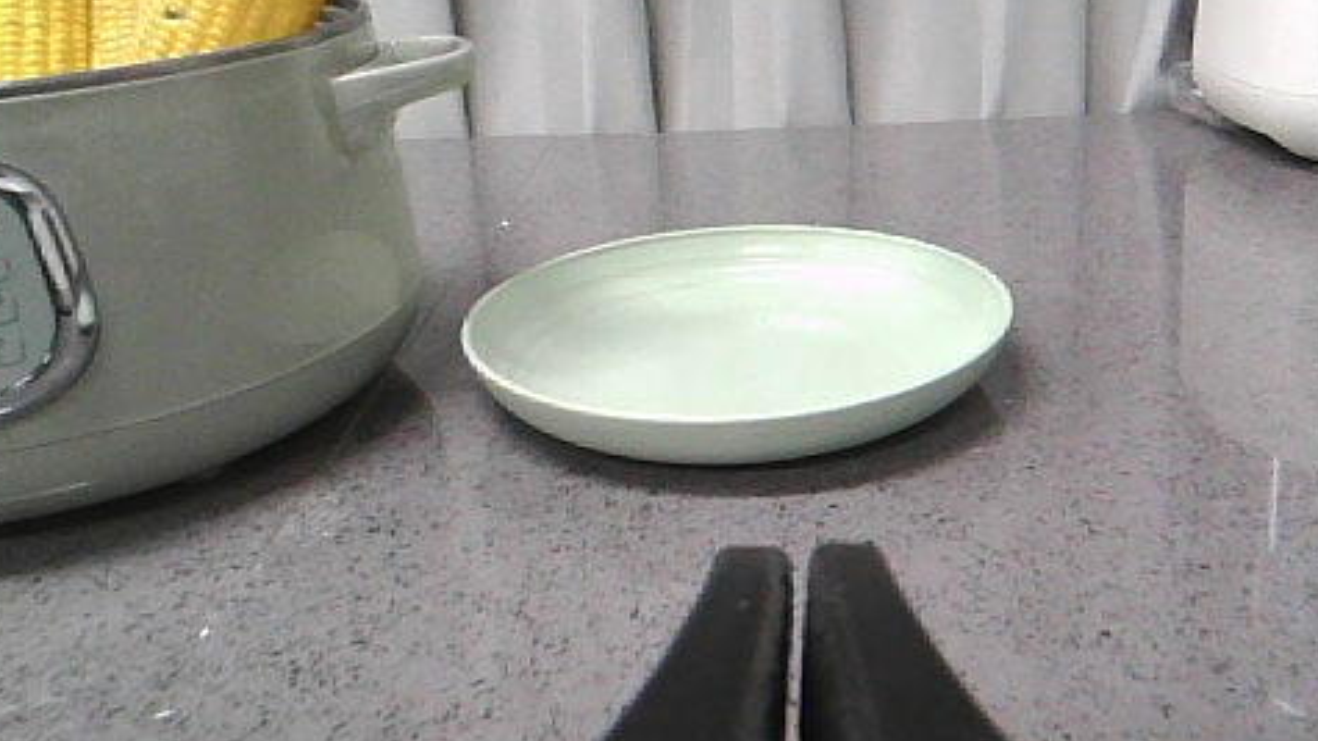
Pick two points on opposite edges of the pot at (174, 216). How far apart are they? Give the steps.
Real size ≈ 11.9 cm
Endpoints: (139, 68), (233, 457)
Apparent size = √((233 - 139)² + (457 - 68)²) = 400 px
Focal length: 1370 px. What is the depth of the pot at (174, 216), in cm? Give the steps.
Depth = focal length · real size / apparent size = 1370 · 11.9 / 400 = 40.8 cm
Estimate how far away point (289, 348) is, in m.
0.43
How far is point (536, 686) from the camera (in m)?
0.34
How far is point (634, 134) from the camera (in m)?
0.90
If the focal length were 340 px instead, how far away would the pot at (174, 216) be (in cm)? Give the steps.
Depth = focal length · real size / apparent size = 340 · 11.9 / 400 = 10.1 cm
